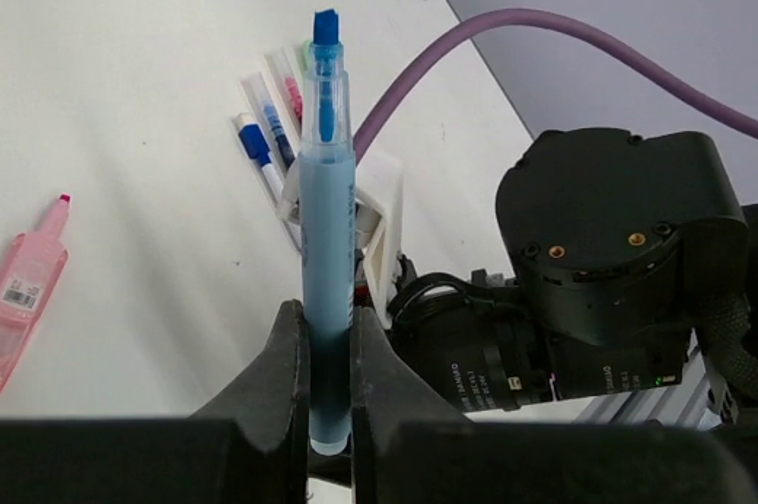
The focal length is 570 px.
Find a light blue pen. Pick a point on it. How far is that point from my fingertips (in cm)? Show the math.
Where the fingertips would meet: at (338, 323), depth ≈ 14.9 cm
Light blue pen: at (325, 156), depth ≈ 10.4 cm
Ahead = object depth - fingertip depth = 10.4 - 14.9 = -4.5 cm
Right of the fingertips ≈ -0.2 cm
Down from the fingertips ≈ -3.6 cm
Total distance = sqrt(ahead^2 + right^2 + down^2) = sqrt((-4.5)^2 + (-0.2)^2 + (-3.6)^2) = 5.8 cm
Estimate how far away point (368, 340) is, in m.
0.12
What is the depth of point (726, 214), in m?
0.16
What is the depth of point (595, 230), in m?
0.17
